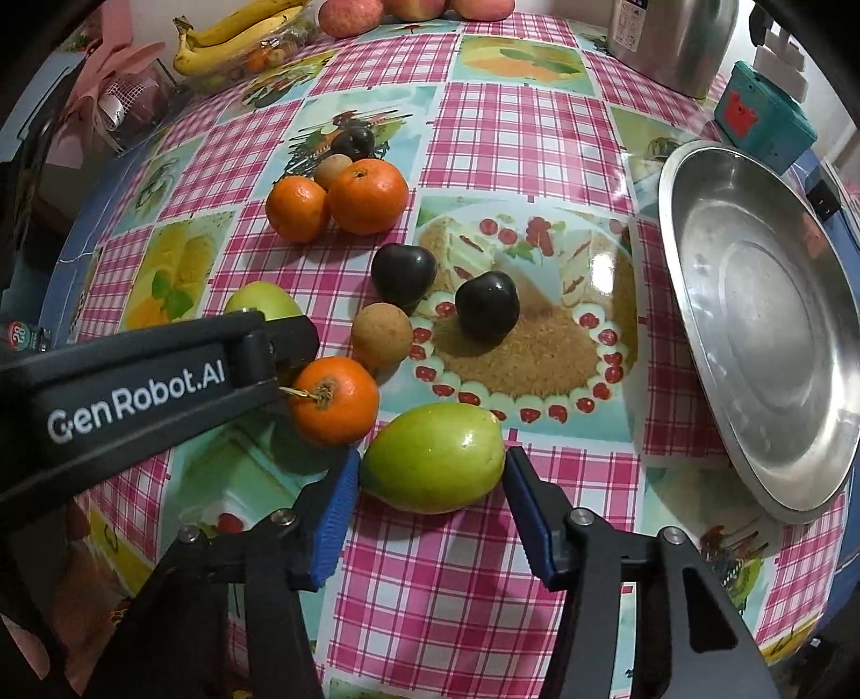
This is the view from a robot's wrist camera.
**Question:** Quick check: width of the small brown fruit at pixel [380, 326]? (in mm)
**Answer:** Approximately 24 millimetres.

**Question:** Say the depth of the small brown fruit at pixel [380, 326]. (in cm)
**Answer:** Approximately 12 centimetres.

